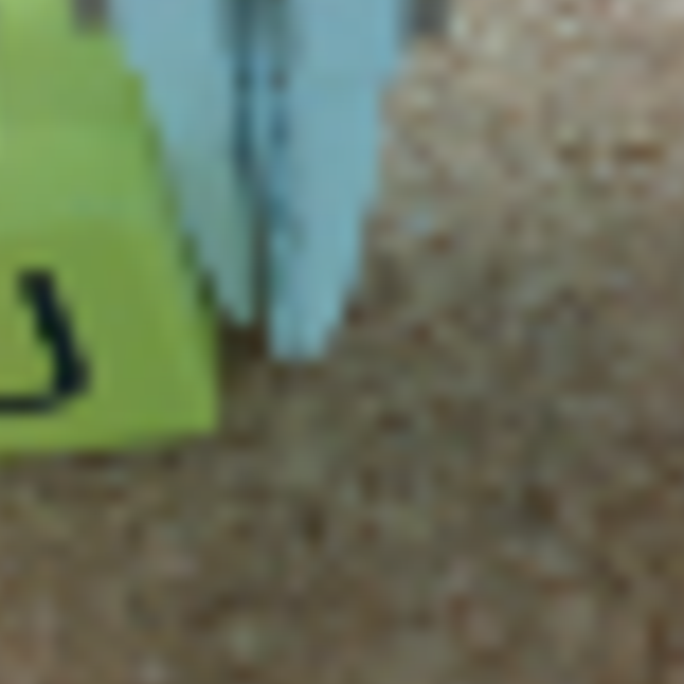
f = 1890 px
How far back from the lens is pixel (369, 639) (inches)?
7 in
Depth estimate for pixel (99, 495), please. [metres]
0.18 m
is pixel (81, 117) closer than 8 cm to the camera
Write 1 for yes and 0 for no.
0
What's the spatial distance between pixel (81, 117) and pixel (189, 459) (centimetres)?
3 cm
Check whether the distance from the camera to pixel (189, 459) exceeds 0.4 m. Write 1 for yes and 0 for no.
0
